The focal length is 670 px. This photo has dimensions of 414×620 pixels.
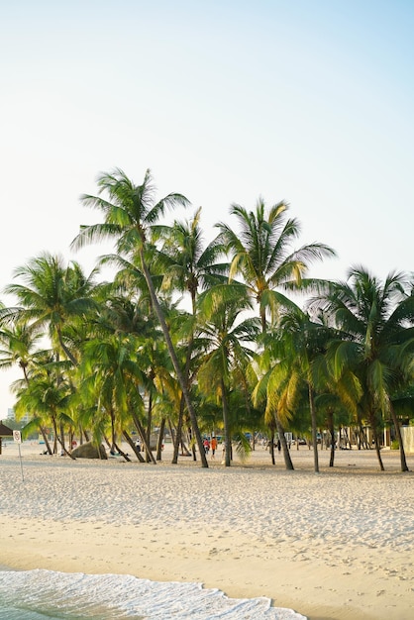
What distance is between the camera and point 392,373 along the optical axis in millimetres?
21703

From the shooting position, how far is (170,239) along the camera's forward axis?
2583cm

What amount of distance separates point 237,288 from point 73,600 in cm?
1570

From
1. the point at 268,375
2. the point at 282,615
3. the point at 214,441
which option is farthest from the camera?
the point at 214,441

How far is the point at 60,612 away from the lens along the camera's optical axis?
24.2ft

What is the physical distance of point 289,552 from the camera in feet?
28.9

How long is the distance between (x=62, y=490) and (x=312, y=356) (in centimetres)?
977

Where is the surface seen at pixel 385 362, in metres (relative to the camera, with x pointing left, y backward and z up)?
(-5.88, -21.89, -1.74)

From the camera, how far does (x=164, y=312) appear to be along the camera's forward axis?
3269 centimetres

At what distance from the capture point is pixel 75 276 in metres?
35.9

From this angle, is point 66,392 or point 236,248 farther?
point 66,392

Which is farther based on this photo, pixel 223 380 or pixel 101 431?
pixel 101 431

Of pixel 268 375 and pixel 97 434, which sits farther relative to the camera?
pixel 97 434

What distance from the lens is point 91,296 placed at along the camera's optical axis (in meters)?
35.1

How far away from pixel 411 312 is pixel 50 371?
2932 cm

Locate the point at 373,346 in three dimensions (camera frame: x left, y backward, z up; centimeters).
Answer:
(-570, -2273, -123)

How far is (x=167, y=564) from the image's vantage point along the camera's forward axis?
28.3 ft

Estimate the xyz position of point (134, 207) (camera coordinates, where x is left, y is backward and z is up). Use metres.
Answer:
(2.72, -24.86, 3.83)

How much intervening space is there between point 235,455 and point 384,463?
13.8 metres

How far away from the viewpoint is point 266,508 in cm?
1264

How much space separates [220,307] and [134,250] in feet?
12.8

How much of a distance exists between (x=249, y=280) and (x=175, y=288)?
11.8 feet

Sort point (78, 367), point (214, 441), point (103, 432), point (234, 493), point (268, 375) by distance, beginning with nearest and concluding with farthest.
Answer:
point (234, 493), point (268, 375), point (78, 367), point (103, 432), point (214, 441)
